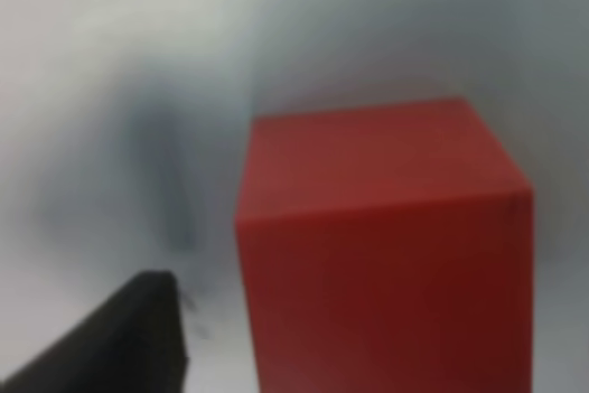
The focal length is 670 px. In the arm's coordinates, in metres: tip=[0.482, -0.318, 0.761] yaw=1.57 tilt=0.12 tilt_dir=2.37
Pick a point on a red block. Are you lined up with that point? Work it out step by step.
Red block: pixel (384, 218)
Going straight down, the gripper lands at: (382, 301)
Offset right in the image ≈ -0.003 m
Offset up in the image ≈ 0.028 m
Image right, in the arm's axes = (cos(yaw), sin(yaw)) = (cos(1.57), sin(1.57)) = (0.001, 1.000)
Image up, in the arm's axes = (-sin(yaw), cos(yaw)) = (-1.000, 0.001)
Move = offset right × image right + offset up × image up = -0.003 × (0.001, 1.000) + 0.028 × (-1.000, 0.001) = (-0.028, -0.003) m
New position = tip + move = (0.482, -0.318) + (-0.028, -0.003) = (0.454, -0.321) m
Distance to move = √((-0.028)² + (-0.003)²) = 0.028 m
Lined up (within 0.02 m)? 0.028 ≥ 0.02, so no
